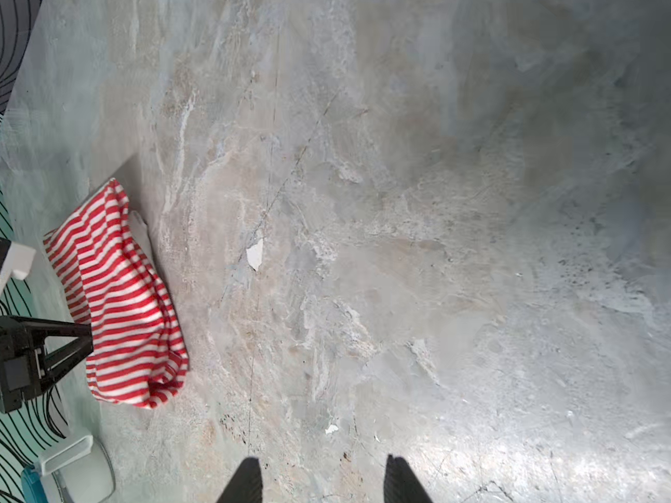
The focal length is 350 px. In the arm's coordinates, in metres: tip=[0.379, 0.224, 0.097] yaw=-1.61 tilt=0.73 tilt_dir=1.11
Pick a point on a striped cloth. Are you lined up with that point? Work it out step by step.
Striped cloth: pixel (118, 297)
Going straight down, the gripper lands at: (438, 361)
Offset right in the image ≈ -0.287 m
Offset up in the image ≈ -0.013 m, ignoring height (the point only appears above the landing spot because of the viewpoint)
Image right, in the arm's axes = (cos(yaw), sin(yaw)) = (cos(-1.61), sin(-1.61)) = (-0.039, -0.999)
Image up, in the arm's axes = (-sin(yaw), cos(yaw)) = (0.999, -0.039)
Move = offset right × image right + offset up × image up = -0.287 × (-0.039, -0.999) + (-0.013) × (0.999, -0.039) = (-0.002, 0.287) m
Target = tip + move = (0.379, 0.224) + (-0.002, 0.287) = (0.377, 0.511) m
Length of the move = √((-0.002)² + 0.287²) = 0.287 m
Lined up (within 0.02 m)? 0.287 ≥ 0.02, so no
